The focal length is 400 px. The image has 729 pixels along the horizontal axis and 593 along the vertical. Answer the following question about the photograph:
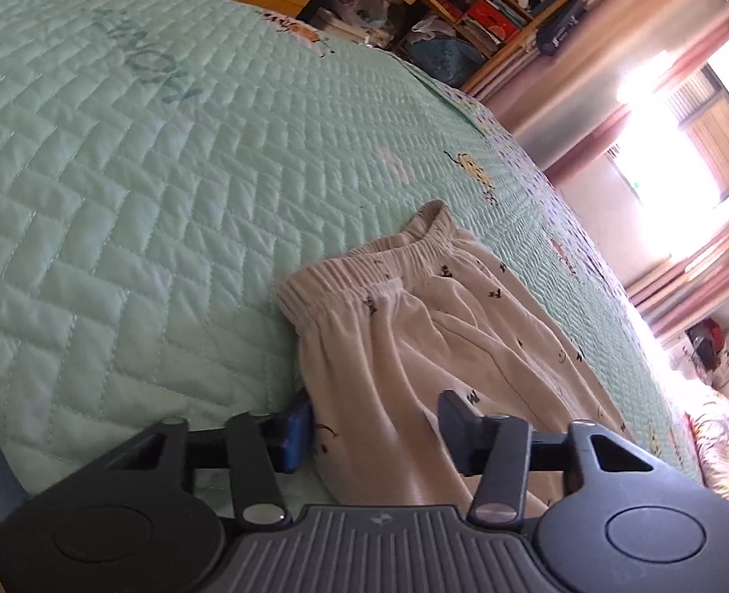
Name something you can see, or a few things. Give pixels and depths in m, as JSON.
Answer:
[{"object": "mint-green quilted bed", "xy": [111, 151], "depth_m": 0.136}]

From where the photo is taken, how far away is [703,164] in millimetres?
2092

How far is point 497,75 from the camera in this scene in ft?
6.22

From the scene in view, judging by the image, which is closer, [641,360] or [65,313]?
[65,313]

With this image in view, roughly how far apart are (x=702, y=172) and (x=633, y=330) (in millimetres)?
2328

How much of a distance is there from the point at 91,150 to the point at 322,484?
16.0 cm

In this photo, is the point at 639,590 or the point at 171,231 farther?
the point at 171,231

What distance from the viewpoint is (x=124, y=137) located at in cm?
14.4

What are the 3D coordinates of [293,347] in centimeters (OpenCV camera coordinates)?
(-2.8, 2.0, 15.5)

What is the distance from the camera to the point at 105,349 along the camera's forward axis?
0.337 feet

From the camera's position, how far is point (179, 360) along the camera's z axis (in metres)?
0.12

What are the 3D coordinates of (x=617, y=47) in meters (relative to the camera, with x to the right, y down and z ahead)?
(1.421, -1.441, 1.582)

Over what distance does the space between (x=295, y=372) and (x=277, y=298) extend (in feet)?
0.10

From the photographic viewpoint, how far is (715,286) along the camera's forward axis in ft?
5.75

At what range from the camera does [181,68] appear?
0.20m

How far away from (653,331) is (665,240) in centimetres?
59.6

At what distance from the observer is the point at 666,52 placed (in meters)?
1.47

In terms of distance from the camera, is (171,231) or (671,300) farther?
(671,300)
